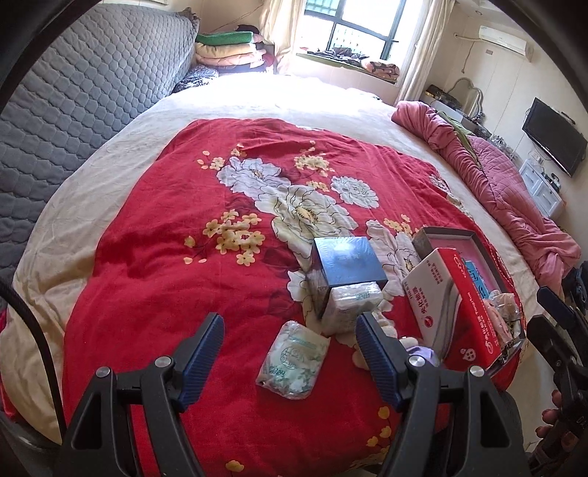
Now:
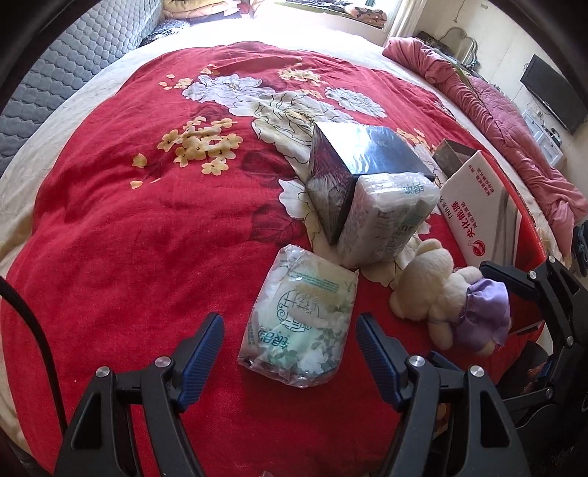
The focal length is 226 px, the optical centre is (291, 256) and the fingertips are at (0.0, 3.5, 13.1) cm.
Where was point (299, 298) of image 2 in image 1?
[293, 351]
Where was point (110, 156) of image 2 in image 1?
[166, 232]
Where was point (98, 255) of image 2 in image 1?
[167, 310]
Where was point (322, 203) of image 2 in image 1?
[314, 291]
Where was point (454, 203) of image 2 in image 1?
[414, 288]
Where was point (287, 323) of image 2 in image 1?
[285, 364]
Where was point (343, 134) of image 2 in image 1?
[330, 249]
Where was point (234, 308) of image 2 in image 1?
[255, 353]
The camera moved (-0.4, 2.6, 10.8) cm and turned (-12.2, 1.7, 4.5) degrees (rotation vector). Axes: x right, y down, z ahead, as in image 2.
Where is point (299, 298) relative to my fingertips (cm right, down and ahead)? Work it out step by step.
Same point in image 1: (293, 351)
Lens distortion: small
Corrected for the turn = (293, 351) rotated by (12.2, -1.7, -4.5) degrees = (292, 298)
Shift in x = 292 - 299 = -7 px, too small to triangulate
Estimated depth ~ 12.7 cm
Right of the camera = (x - centre x) * depth / focal length = (299 - 291) * 12.7 / 226 = 0.4 cm
Down from the camera = (y - centre y) * depth / focal length = (298 - 256) * 12.7 / 226 = 2.4 cm
From the fingertips = (right, down, depth) - fingertips = (0.4, 2.4, 12.7) - (0.0, 3.5, 13.1) = (0.4, -1.1, -0.4) cm
Would the fingertips close on that exact spot? maybe
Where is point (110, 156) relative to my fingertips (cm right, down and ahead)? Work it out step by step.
Same point in image 1: (166, 232)
Lens distortion: too large to triangulate
Estimated depth ~ 16.2 cm
Right of the camera ~ -19.1 cm
Down from the camera ~ -10.6 cm
From the fingertips = (right, down, depth) - fingertips = (-19.1, -10.6, 16.2) - (0.0, 3.5, 13.1) = (-19.1, -14.1, 3.1) cm
Would the fingertips close on that exact spot? no
